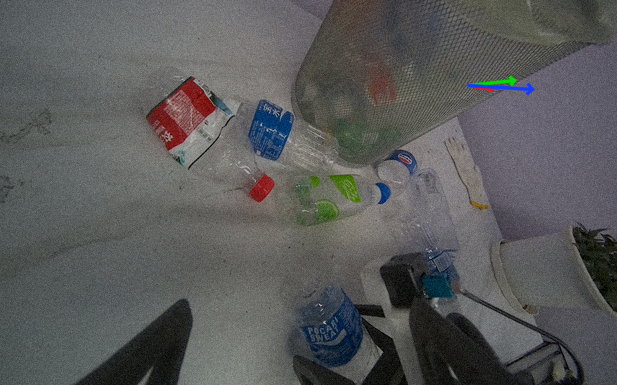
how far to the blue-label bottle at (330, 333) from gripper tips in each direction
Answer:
right by 2.9 centimeters, then down by 12.6 centimeters, then forward by 7.0 centimeters
